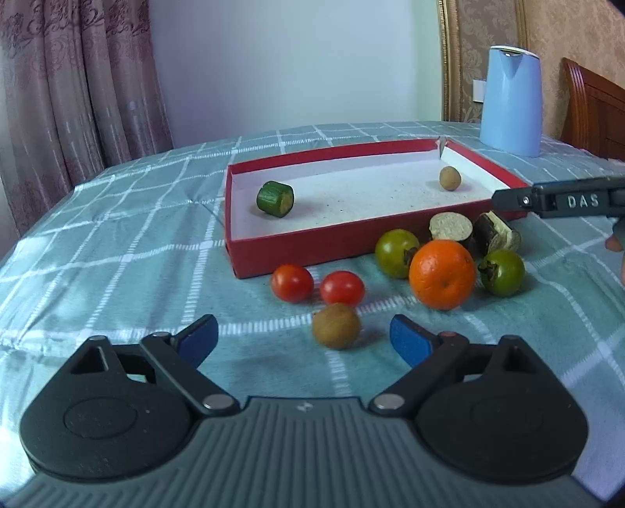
(1) open gripper how much for the small brown round fruit at x=335, y=323?
Solution: 1.0in.
(2) Camera-to-small brown round fruit at x=335, y=323 range?
Solution: 5.8in.
(3) How far off is the green tomato at x=395, y=247 from the red box at x=354, y=193?
Solution: 5.6in.
(4) What is the depth value of the green tomato at x=395, y=247?
Solution: 7.4in.
